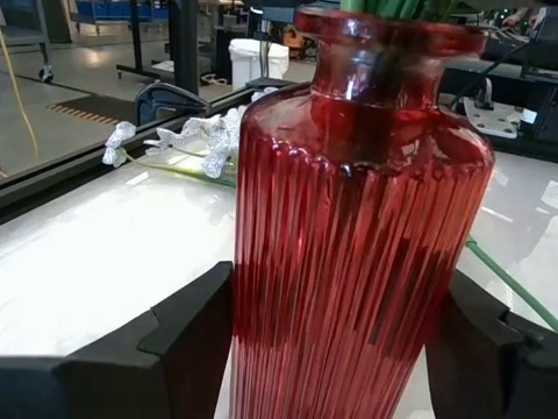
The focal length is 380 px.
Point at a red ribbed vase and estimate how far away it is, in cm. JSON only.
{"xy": [355, 232], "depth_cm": 7.1}
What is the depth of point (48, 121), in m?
2.64
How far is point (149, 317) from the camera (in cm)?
7.1
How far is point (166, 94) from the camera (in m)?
0.39
